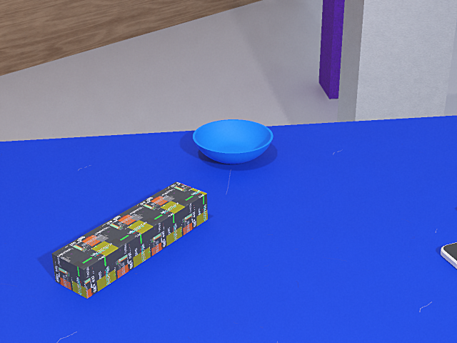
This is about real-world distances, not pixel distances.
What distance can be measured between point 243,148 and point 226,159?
66mm

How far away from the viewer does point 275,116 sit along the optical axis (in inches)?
125.32

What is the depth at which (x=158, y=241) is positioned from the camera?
2.628ft

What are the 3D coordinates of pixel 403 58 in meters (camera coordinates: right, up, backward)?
(0.496, 0.320, -2.129)

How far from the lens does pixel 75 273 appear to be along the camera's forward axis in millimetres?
731

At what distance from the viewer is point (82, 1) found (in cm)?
385.2

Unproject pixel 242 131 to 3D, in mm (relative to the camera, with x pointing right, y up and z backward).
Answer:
(19, 56, -1041)

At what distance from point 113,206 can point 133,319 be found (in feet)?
0.703

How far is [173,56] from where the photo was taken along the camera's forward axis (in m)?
3.877

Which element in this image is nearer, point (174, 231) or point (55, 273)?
point (55, 273)

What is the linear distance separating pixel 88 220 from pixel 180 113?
7.780 ft

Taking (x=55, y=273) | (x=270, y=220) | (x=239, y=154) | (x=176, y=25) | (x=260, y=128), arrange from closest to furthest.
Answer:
(x=55, y=273) < (x=270, y=220) < (x=239, y=154) < (x=260, y=128) < (x=176, y=25)

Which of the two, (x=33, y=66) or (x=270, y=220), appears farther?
(x=33, y=66)

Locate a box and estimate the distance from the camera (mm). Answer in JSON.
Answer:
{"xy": [128, 239], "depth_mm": 765}

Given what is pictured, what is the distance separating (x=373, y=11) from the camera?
6.740 ft

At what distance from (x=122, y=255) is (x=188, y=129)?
2.329 metres

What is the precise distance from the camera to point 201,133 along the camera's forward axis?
1019 mm

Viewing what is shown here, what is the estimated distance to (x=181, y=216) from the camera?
823 mm
